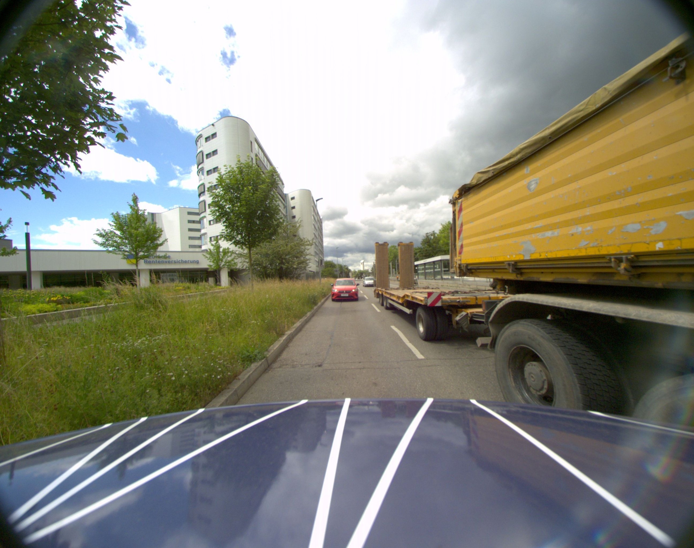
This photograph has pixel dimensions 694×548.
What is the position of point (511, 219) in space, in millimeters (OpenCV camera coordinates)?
(1529, -534, 2280)

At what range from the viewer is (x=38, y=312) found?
395 inches

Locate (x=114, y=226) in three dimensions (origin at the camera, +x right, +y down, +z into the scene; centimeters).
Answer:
(-1471, -314, 1532)

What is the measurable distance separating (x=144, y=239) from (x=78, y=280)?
4913cm

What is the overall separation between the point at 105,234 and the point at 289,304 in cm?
1460

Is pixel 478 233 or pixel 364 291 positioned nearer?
pixel 478 233

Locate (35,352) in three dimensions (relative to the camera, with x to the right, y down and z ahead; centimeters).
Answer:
(-553, 133, 431)

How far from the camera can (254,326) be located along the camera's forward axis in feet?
20.8

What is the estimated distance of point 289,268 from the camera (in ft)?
61.5

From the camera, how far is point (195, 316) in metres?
5.98

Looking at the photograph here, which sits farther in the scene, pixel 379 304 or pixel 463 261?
pixel 379 304

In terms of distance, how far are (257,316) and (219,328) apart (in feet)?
4.16

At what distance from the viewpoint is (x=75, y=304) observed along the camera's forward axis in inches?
477

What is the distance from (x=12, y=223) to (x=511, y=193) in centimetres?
2286

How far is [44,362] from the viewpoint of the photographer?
11.7ft

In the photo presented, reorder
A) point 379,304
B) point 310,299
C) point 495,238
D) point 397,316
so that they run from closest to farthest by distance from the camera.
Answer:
1. point 495,238
2. point 397,316
3. point 310,299
4. point 379,304

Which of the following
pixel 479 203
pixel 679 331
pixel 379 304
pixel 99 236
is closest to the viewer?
pixel 679 331

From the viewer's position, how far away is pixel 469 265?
3.14 metres

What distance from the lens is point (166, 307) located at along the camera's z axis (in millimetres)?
6120

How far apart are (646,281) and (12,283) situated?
56807mm

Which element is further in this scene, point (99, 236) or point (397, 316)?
point (99, 236)

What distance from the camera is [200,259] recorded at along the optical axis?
36.1 m

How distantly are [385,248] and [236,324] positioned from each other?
9.89 metres
